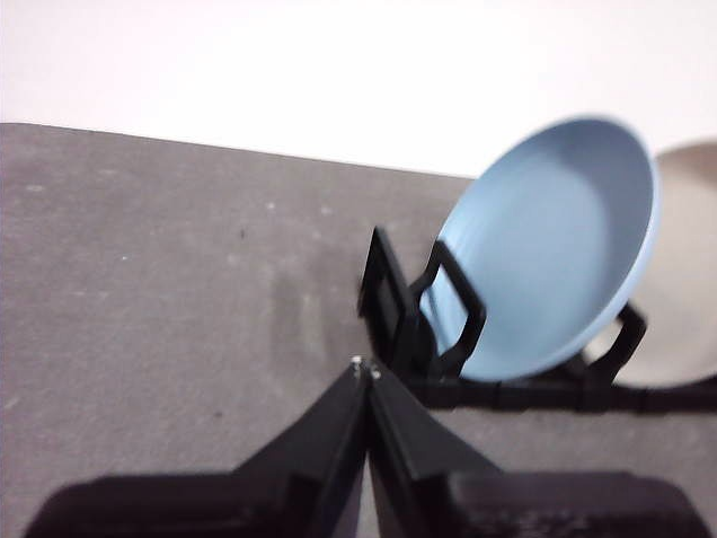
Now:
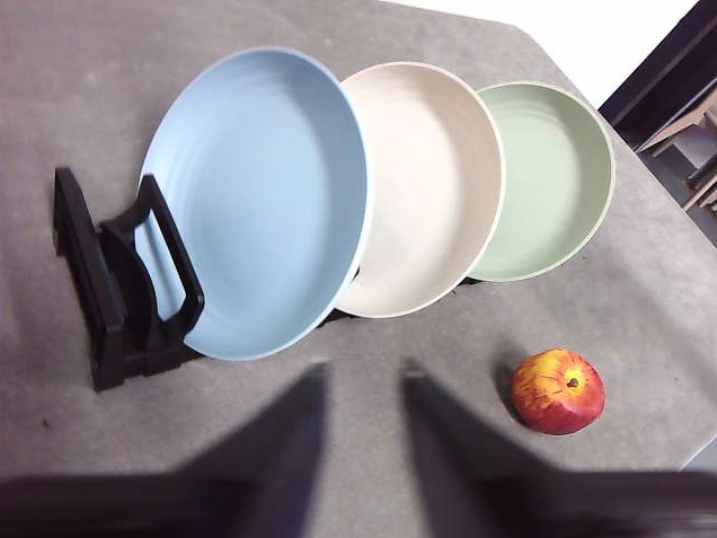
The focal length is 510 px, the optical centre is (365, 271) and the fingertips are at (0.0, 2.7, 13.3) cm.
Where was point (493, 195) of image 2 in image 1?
out of view
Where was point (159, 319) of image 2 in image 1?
[439, 355]
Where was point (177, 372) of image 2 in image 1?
[453, 414]
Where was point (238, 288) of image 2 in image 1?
[514, 330]
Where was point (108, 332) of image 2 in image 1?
[409, 316]
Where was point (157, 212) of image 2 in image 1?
[445, 265]
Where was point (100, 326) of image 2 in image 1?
[397, 320]
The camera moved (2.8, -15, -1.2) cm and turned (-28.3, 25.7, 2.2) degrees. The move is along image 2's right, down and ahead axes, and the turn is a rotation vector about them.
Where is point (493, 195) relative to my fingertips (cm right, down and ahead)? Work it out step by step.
Match in image 1: out of view, so can't triangulate
Depth by eye ≈ 35.6 cm
Right of the camera = (x - centre x) × depth / focal length = (493 - 365) × 35.6 / 510 = 8.9 cm
Down from the camera = (y - centre y) × depth / focal length = (195 - 271) × 35.6 / 510 = -5.3 cm
From the fingertips = (right, down, depth) - fingertips = (8.9, -5.3, 35.6) - (0.0, 2.7, 13.3) = (8.9, -8.0, 22.3) cm
Would the fingertips close on that exact spot? no
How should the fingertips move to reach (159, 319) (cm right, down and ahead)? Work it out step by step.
Match in image 1: (439, 355)
Lens distortion: small
Without the rotation = (439, 355) rotated by (28.3, -25.7, -2.2) degrees = (196, 91)
Shift in y = 91 - 319 = -228 px
Pixels from centre = 91 - 271 = -180 px
Depth = (focal length × move down - pixels from centre × move ahead) / shift = (510 × (-15) - (-180) × (-1.2)) / (-228) = (-7650 - 216) / (-228) = -7866 / (-228) = 34.5 cm
Right of the camera = (x - centre x) × depth / focal length = (159 - 365) × 34.5 / 510 = -13.9 cm
Down from the camera = (y - centre y) × depth / focal length = (319 - 271) × 34.5 / 510 = 3.2 cm
From the fingertips = (right, down, depth) - fingertips = (-13.9, 3.2, 34.5) - (0.0, 2.7, 13.3) = (-13.9, 0.5, 21.2) cm
Would the fingertips close on that exact spot? no
